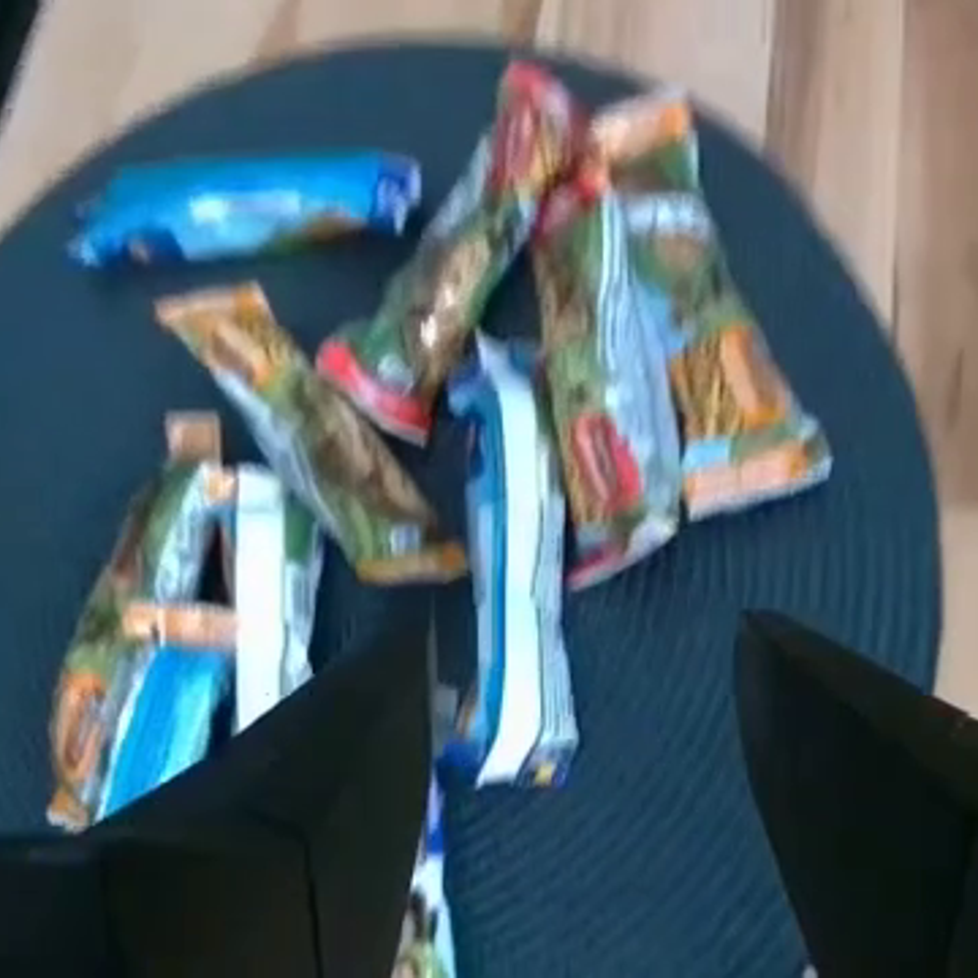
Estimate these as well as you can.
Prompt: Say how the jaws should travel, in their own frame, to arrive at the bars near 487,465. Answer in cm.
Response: left: 1.3 cm; down: 2.8 cm; forward: 15.0 cm

